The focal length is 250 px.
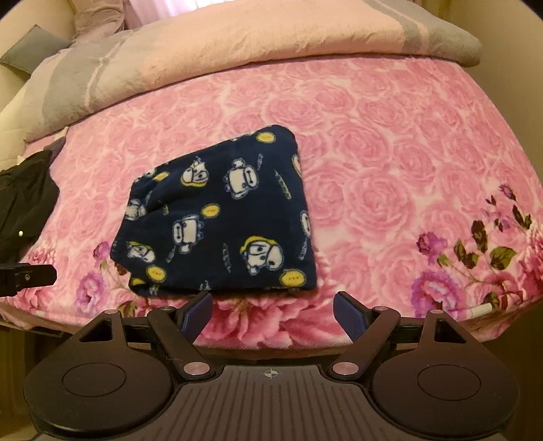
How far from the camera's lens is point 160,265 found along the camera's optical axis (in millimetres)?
356

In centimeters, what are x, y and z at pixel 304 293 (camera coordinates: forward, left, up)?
(34.2, -5.4, -8.0)

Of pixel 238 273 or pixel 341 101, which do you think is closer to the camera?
pixel 238 273

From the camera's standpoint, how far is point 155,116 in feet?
2.01

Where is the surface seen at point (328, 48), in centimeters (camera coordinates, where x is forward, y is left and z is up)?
(55.7, -17.6, 52.3)

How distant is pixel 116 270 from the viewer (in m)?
0.42

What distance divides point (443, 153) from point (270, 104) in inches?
15.58

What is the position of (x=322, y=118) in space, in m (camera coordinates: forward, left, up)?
(0.490, -0.121, 0.246)

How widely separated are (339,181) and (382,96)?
0.966ft

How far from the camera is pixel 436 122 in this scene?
0.44 m

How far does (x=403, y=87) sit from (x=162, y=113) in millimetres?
651

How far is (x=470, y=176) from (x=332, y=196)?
0.967ft

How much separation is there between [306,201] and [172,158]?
0.32 m

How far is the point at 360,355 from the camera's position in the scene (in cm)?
6.3

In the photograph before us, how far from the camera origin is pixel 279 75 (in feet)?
1.92

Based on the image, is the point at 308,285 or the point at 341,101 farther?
the point at 341,101

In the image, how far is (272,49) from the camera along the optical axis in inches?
22.65

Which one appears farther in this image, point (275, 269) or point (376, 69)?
point (376, 69)

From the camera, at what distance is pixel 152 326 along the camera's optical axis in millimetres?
79

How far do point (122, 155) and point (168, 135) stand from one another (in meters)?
0.14

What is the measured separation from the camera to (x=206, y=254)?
347mm
